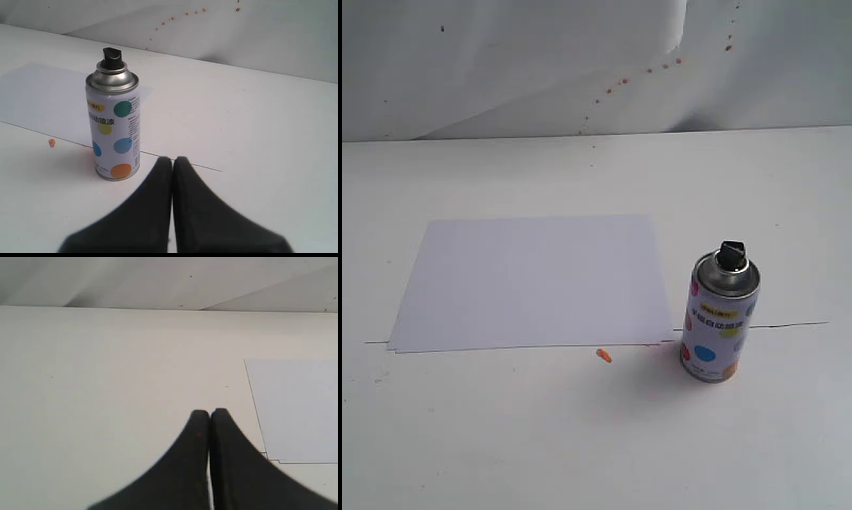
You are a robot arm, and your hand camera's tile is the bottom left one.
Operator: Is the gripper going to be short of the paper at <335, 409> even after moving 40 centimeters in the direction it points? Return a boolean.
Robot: False
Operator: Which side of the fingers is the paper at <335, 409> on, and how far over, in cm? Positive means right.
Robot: 17.3
